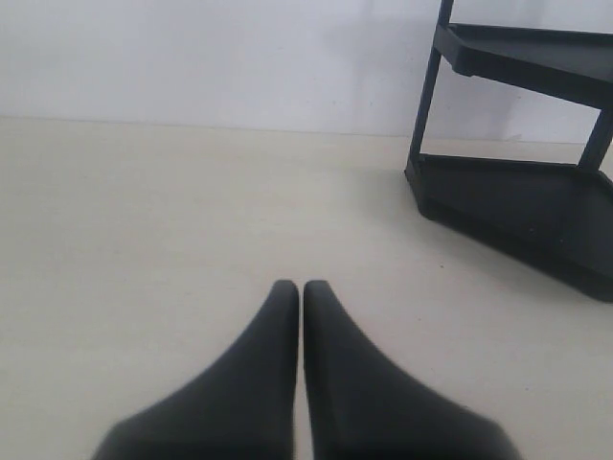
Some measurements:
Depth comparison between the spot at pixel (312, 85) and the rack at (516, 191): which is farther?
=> The spot at pixel (312, 85).
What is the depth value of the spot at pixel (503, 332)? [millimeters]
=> About 375 millimeters.
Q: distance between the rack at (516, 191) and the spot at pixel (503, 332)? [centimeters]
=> About 22.2 centimeters.
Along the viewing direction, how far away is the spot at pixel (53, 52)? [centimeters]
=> About 62.9 centimeters.
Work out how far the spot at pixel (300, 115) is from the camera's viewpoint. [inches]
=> About 26.7 inches.
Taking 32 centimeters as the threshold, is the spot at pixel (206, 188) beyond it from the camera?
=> Yes.
